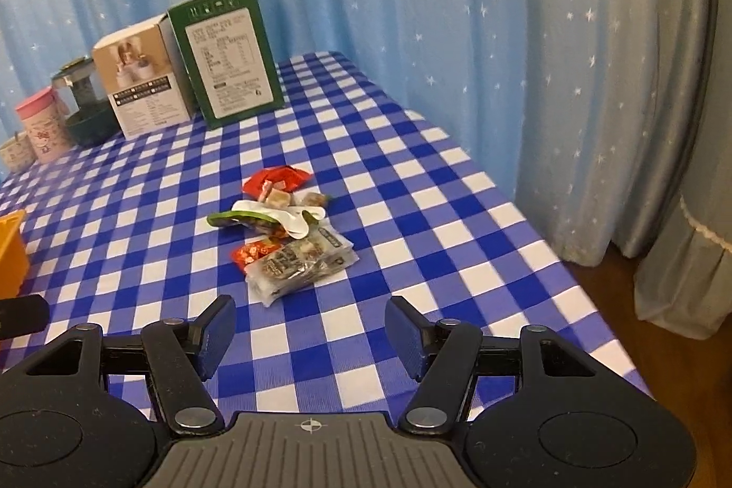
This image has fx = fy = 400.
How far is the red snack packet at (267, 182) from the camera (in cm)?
43.5
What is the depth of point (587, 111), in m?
0.792
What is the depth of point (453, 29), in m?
0.779
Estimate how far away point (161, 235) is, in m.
0.410
